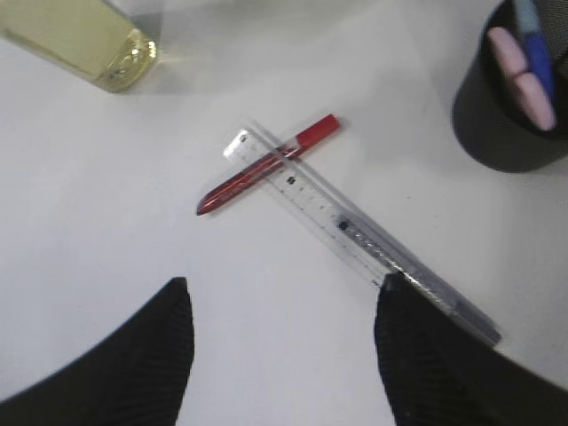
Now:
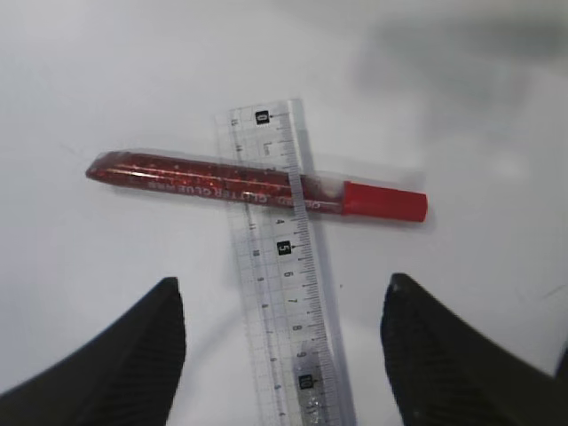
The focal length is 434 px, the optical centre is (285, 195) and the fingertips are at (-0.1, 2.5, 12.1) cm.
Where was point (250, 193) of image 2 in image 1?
[262, 171]
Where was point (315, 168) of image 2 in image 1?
[280, 140]
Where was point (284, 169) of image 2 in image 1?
[268, 151]
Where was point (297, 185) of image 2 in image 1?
[277, 152]
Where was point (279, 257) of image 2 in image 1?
[292, 185]
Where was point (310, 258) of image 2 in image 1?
[305, 175]
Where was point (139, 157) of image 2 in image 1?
[211, 192]
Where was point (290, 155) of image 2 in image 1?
[265, 143]
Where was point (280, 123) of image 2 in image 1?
[252, 133]
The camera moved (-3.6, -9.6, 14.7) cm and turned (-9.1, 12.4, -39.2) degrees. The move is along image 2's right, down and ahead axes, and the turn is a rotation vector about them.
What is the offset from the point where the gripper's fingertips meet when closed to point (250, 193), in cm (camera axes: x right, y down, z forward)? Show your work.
Same point in image 1: (262, 171)
Lens distortion: small
Corrected for the turn = (262, 171) rotated by (9.1, -12.4, 39.2) degrees = (216, 62)
Disparity in y = 62 − 193 = -131 px
Pixels from centre = 62 − 195 = -133 px
Depth = (focal length × move down − pixels from centre × move ahead) / disparity = (434 × (-9.6) − (-133) × 14.7) / (-131) = (-4166.4 − (-1955.1)) / (-131) = -2211.3 / (-131) = 16.9 cm
Right of the camera = (x − centre x) × depth / focal length = (250 − 285) × 16.9 / 434 = -1.4 cm
Down from the camera = (y − centre y) × depth / focal length = (193 − 195) × 16.9 / 434 = -0.1 cm
Offset = (right, down, depth) − fingertips = (-1.4, -0.1, 16.9) − (-0.1, 2.5, 12.1) = (-1.3, -2.6, 4.8) cm
If I closed now, would that point be between the fingertips? no
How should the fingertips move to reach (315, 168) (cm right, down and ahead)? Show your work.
Same point in image 1: (280, 140)
Lens distortion: small
Corrected for the turn = (280, 140) rotated by (9.1, -12.4, 39.2) degrees = (252, 50)
Disparity in y = 50 − 168 = -118 px
Pixels from centre = 50 − 195 = -145 px
Depth = (focal length × move down − pixels from centre × move ahead) / disparity = (434 × (-9.6) − (-145) × 14.7) / (-118) = (-4166.4 − (-2131.5)) / (-118) = -2034.9 / (-118) = 17.2 cm
Right of the camera = (x − centre x) × depth / focal length = (315 − 285) × 17.2 / 434 = 1.2 cm
Down from the camera = (y − centre y) × depth / focal length = (168 − 195) × 17.2 / 434 = -1.1 cm
Offset = (right, down, depth) − fingertips = (1.2, -1.1, 17.2) − (-0.1, 2.5, 12.1) = (1.3, -3.6, 5.1) cm
If I closed now, would that point be between the fingertips? no
